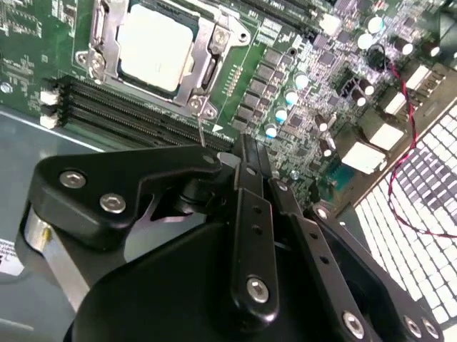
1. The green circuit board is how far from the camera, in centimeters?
About 17.3 cm.
